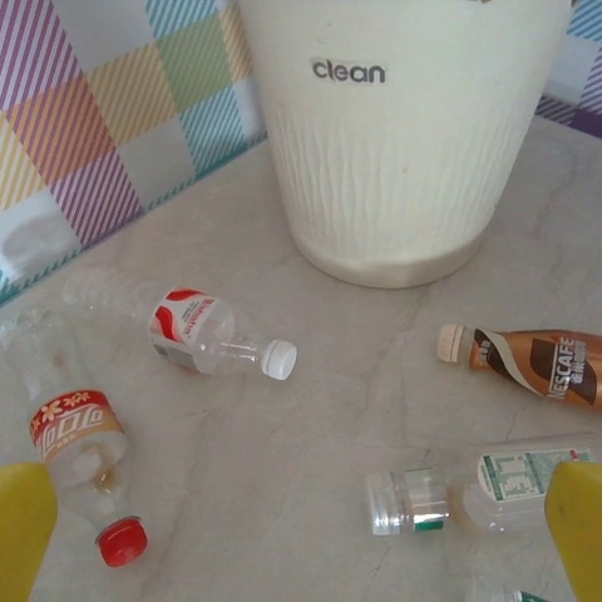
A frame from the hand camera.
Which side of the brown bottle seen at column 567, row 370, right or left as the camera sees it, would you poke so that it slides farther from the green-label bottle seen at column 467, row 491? Left
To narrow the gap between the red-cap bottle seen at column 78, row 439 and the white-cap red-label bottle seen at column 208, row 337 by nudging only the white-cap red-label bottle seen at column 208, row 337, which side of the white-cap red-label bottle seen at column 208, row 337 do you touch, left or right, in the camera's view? Right
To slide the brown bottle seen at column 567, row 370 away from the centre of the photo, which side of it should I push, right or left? Left
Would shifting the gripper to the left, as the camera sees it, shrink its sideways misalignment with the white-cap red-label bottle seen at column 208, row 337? Yes
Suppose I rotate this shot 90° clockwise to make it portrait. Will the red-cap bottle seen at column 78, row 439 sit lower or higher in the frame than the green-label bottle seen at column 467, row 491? Higher
